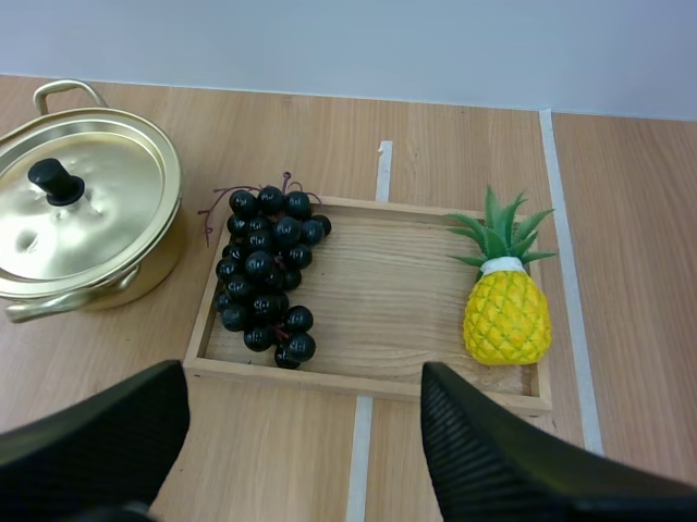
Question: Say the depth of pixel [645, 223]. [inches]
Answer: About 15.1 in

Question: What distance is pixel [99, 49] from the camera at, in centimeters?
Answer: About 43.6 cm

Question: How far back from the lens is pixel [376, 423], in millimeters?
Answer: About 308 mm

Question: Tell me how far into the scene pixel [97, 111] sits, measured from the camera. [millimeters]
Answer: About 347 mm

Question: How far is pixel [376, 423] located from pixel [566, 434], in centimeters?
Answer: About 13.8 cm

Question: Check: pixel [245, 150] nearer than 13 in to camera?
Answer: No

